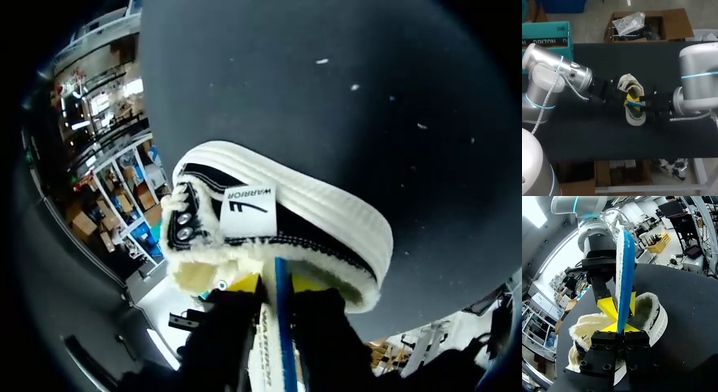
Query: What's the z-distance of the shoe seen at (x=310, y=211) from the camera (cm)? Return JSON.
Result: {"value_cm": 10.2}
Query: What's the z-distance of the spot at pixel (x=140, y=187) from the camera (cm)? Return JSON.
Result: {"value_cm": 215.5}
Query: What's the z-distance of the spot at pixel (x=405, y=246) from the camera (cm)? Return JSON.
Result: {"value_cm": 9.3}
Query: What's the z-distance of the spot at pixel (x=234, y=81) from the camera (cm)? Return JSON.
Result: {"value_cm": 10.8}
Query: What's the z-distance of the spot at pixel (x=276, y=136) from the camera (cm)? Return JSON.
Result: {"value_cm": 11.8}
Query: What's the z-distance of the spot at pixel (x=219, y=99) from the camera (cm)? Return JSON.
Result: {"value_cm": 13.1}
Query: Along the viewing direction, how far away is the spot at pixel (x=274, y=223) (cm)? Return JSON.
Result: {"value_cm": 10.0}
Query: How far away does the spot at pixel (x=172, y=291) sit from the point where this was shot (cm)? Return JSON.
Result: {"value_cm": 287.5}
